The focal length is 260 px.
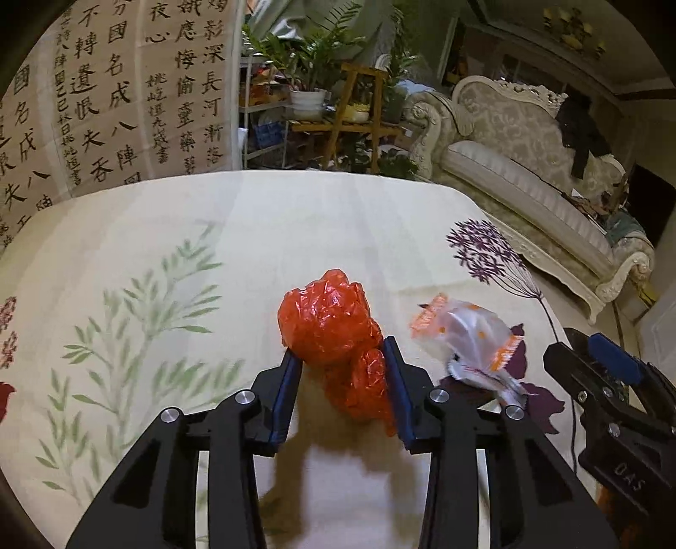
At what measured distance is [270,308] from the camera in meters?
0.163

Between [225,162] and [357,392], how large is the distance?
38.50 inches

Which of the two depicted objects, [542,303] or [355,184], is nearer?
[542,303]

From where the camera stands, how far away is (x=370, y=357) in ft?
0.350

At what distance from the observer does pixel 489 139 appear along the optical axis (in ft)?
4.820

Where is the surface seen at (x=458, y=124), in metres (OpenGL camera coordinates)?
(0.710, 0.964, -1.235)

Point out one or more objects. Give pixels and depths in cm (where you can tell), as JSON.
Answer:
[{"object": "scroll", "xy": [114, 96]}, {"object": "cloth", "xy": [211, 236], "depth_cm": 20.0}, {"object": "red bag", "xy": [333, 329], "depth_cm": 10.3}]

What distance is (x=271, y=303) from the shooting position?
165 mm

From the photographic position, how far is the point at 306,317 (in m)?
0.103

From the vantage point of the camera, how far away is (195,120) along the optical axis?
0.620m

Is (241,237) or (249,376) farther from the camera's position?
(241,237)

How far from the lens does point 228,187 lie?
0.254 metres

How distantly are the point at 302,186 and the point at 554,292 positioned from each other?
5.538ft

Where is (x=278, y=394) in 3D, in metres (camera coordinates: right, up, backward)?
(-0.021, -0.037, -0.081)

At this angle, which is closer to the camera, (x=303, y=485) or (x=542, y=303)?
(x=303, y=485)

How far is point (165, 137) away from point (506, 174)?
155.2 centimetres

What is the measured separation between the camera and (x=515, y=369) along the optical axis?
15.4 centimetres

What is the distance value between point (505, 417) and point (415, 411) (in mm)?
30
